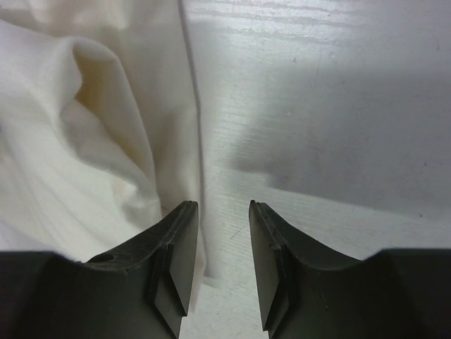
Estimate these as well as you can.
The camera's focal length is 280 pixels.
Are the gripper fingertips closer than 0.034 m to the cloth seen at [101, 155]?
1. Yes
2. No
2

